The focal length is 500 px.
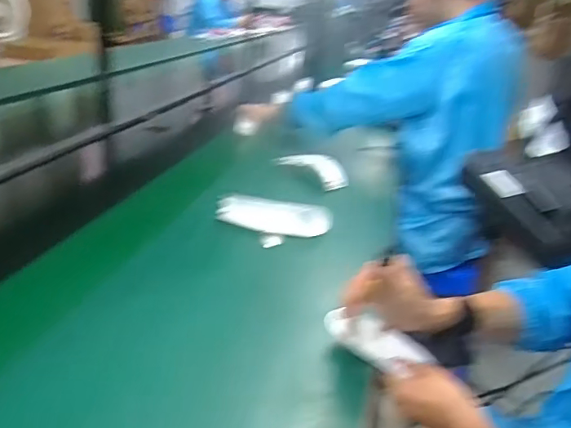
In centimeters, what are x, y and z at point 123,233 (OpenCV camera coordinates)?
(-26.7, 3.2, 83.3)

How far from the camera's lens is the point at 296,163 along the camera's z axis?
116.1 cm

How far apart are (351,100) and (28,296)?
95.8 cm

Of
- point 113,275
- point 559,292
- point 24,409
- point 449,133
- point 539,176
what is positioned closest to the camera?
point 539,176

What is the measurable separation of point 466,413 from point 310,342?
22.8 centimetres

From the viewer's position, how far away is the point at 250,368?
706 mm

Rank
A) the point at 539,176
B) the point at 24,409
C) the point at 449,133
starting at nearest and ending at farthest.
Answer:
the point at 539,176 < the point at 24,409 < the point at 449,133

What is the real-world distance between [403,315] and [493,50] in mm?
863

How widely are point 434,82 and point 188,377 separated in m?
0.967

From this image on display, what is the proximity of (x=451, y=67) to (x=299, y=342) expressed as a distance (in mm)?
870

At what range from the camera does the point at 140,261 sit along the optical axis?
0.777 metres

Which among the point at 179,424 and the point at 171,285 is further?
the point at 171,285

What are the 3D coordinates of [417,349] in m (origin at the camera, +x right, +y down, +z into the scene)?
(0.171, 0.176, 0.655)

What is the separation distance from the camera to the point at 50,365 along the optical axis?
25.24 inches

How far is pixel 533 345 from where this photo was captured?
0.682 metres

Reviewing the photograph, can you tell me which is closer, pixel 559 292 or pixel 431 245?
pixel 559 292

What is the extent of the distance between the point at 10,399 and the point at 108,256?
23.7 cm

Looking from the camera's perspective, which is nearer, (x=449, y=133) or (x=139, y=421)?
(x=139, y=421)

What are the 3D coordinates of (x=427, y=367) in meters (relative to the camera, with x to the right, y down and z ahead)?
(0.173, 0.188, 0.616)

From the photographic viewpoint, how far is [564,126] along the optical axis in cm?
38.1

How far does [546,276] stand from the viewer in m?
0.694

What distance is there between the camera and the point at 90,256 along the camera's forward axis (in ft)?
2.519

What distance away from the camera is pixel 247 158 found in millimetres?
1444
